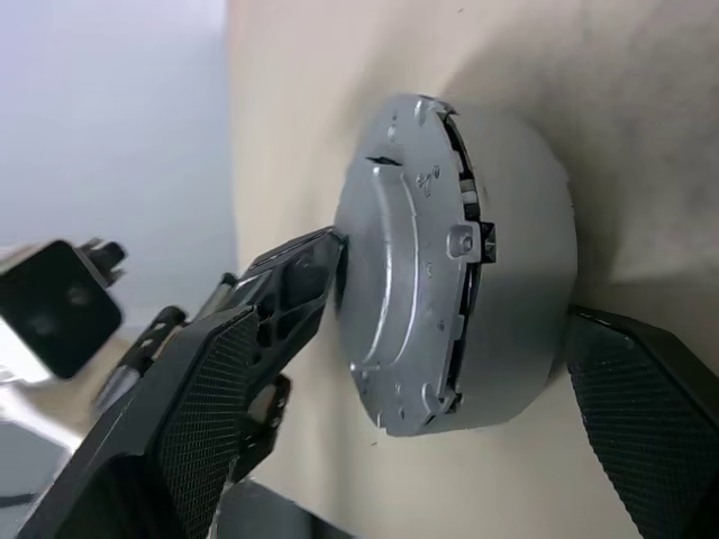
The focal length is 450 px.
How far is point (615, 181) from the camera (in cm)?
9.4
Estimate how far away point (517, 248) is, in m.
0.084
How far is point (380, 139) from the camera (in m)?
0.118
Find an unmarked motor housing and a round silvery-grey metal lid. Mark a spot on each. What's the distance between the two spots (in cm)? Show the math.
Unmarked motor housing: at (455, 213), depth ≈ 8.4 cm
Round silvery-grey metal lid: at (412, 244), depth ≈ 10.0 cm
Difference across the image ≈ 0.8 cm
Depth difference = 10.0 − 8.4 = 1.6 cm
Total distance = √(difference across the image² + depth difference²) = √(0.8² + 1.6²) = 1.8 cm
